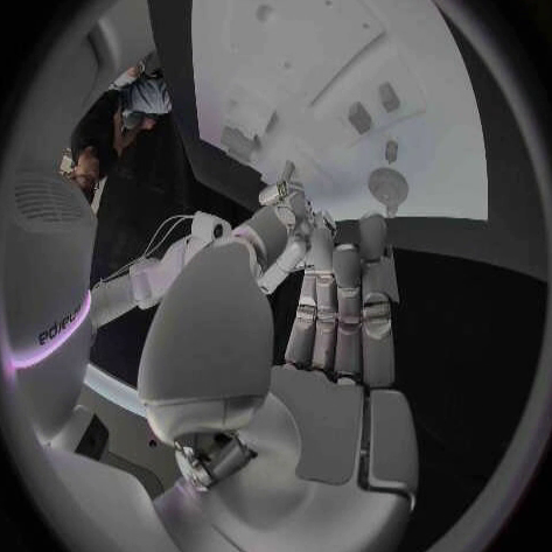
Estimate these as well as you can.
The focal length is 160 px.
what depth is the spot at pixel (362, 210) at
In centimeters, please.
29.6
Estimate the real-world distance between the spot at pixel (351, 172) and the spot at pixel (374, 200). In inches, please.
2.8
